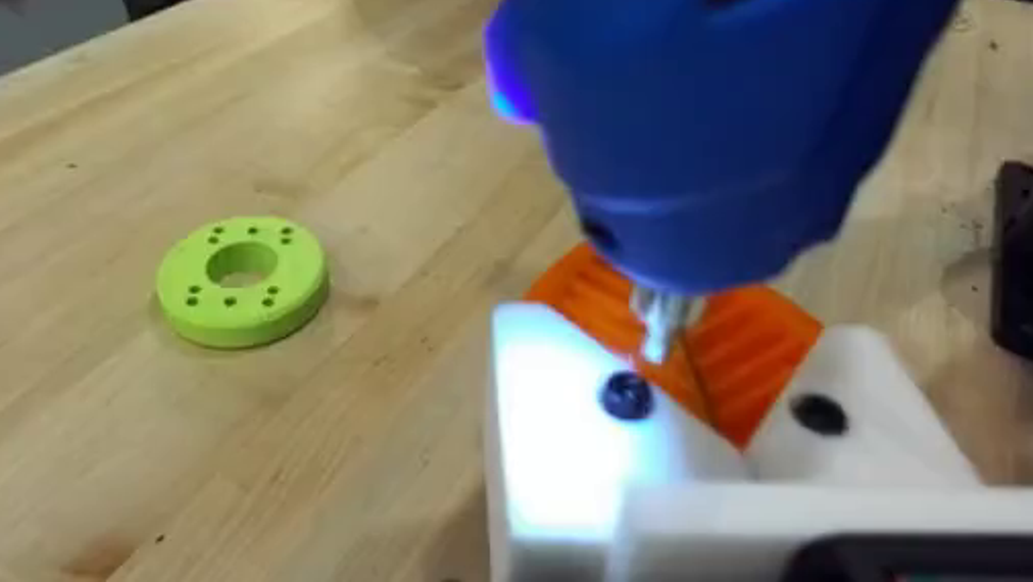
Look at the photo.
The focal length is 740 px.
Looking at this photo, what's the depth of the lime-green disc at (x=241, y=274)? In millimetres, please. 416
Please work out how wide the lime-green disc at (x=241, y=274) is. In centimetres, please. 8.7
